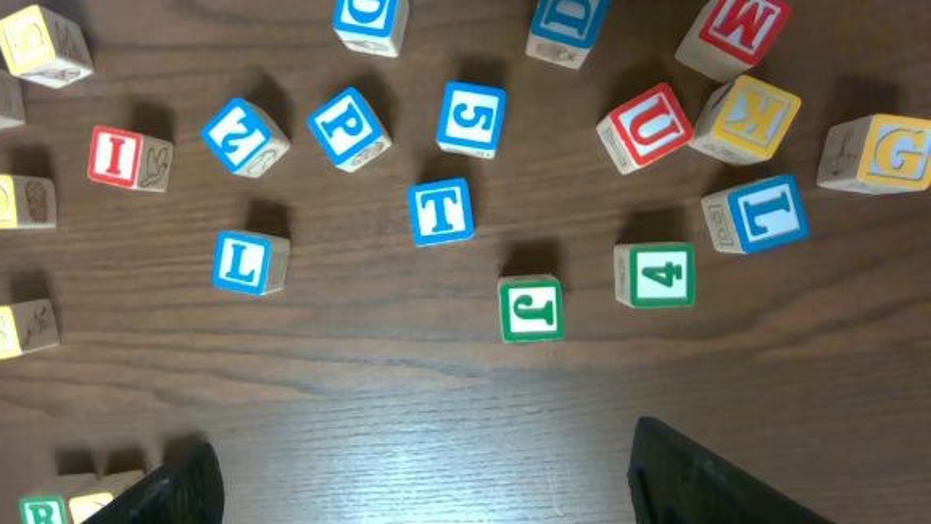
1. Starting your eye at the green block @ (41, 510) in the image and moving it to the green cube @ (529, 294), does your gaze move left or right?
right
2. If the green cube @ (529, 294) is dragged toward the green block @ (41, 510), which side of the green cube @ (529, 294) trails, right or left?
right
